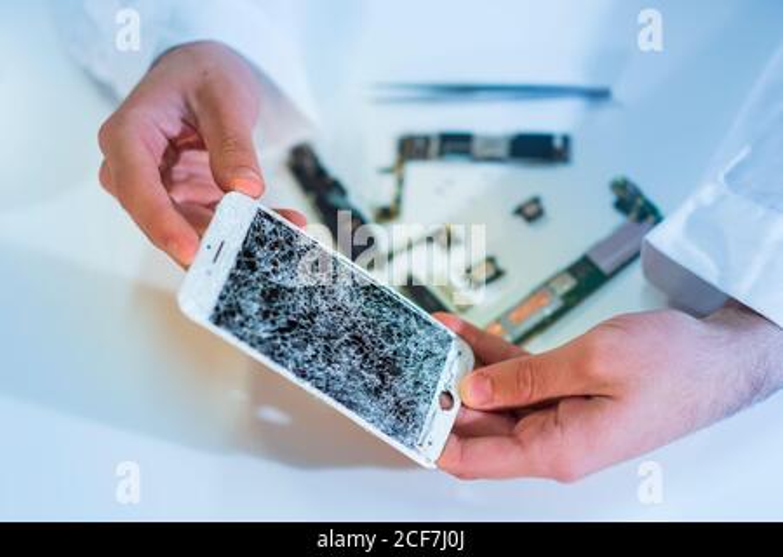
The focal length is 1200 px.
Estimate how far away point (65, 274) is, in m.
0.630
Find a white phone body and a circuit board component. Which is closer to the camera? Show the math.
White phone body: pixel (216, 277), depth: about 48.8 cm
Circuit board component: pixel (472, 154), depth: about 65.9 cm
Comparison: 48.8 < 65.9
Answer: white phone body
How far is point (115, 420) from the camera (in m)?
0.592
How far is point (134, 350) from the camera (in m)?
0.606
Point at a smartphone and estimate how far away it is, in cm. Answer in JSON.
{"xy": [326, 326], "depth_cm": 52.2}
